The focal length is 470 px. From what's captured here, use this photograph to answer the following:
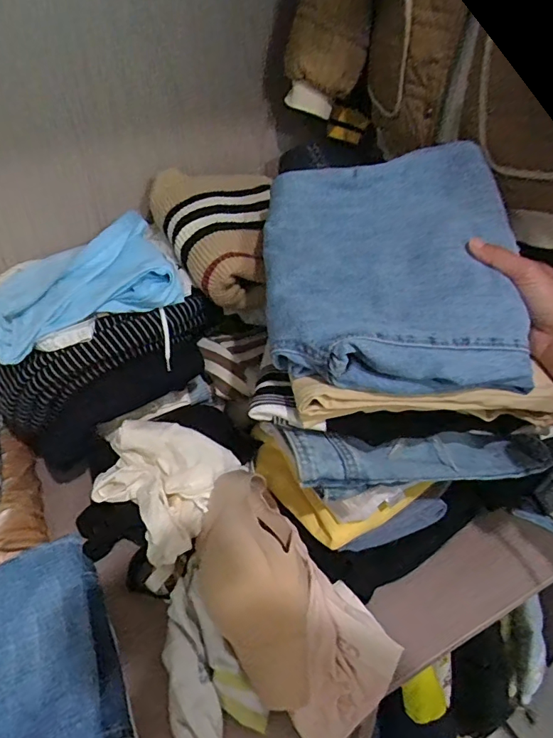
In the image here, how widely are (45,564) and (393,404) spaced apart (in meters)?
0.346

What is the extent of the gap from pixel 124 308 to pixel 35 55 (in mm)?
283

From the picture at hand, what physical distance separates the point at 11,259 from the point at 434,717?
2.948ft

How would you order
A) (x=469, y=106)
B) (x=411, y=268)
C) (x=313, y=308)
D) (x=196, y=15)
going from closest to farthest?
(x=313, y=308)
(x=411, y=268)
(x=469, y=106)
(x=196, y=15)

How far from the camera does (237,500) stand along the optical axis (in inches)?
17.89

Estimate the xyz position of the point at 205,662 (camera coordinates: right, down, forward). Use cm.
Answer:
(-6.5, 26.8, 43.3)

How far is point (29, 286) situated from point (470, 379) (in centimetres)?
46.2

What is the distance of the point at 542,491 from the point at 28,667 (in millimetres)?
551

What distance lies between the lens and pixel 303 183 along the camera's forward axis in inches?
19.16

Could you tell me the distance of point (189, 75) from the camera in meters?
0.580

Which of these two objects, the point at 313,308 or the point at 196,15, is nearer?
the point at 313,308

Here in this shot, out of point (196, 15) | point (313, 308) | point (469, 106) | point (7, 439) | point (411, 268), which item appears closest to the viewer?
point (313, 308)

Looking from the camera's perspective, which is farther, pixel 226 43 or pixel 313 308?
pixel 226 43

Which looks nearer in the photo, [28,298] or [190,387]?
[28,298]

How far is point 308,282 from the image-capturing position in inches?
16.64

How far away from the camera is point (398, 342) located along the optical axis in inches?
13.68

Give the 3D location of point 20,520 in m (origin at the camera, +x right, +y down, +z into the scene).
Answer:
(-0.289, 0.172, 0.536)

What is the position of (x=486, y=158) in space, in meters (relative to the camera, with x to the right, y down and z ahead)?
(0.214, -0.215, 0.483)

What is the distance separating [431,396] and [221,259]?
0.862ft

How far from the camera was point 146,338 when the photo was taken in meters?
0.511

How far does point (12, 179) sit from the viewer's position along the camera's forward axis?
55.4 cm

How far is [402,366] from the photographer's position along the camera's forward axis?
13.44 inches

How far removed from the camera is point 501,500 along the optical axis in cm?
55.6
